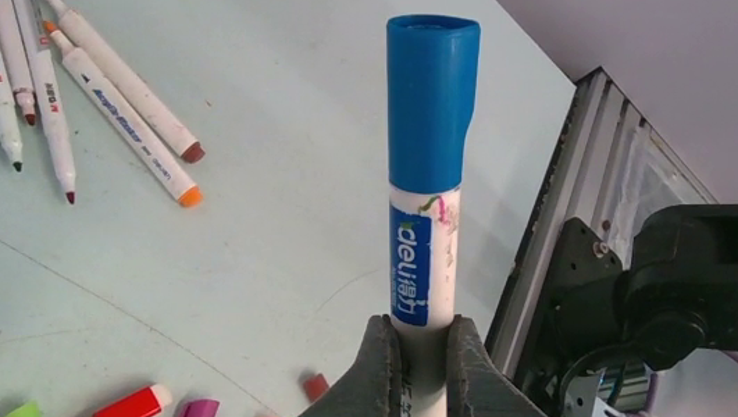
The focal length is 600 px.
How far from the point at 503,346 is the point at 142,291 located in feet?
0.769

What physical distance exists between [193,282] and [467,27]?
0.241m

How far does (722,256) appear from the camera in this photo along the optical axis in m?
0.321

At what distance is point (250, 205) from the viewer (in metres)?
0.345

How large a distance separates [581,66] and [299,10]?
1.137ft

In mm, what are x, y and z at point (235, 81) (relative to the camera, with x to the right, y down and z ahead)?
(-77, -74, 372)

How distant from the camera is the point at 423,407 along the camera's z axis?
13.2 centimetres

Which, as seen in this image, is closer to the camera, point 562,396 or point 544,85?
point 562,396

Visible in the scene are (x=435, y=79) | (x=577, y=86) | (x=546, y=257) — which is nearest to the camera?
(x=435, y=79)

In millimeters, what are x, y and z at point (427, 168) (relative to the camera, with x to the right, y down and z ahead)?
(11, -7, 112)

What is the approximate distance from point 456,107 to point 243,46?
30.2 cm

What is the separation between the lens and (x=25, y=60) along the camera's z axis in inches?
11.97

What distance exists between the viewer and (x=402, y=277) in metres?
0.125

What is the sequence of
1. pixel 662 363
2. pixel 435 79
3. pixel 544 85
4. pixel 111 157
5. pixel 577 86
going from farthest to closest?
1. pixel 577 86
2. pixel 544 85
3. pixel 662 363
4. pixel 111 157
5. pixel 435 79

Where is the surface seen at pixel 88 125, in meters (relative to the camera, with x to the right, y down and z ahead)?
(-0.137, -0.040, 0.316)

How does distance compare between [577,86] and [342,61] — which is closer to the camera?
[342,61]

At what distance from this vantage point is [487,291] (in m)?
0.416

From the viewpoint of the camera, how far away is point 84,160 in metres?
0.308

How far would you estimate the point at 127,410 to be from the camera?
0.262 meters

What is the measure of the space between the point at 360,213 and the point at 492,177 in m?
0.135

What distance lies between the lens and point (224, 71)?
371mm

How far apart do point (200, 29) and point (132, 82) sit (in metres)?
0.066

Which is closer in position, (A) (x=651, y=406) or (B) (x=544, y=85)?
(A) (x=651, y=406)
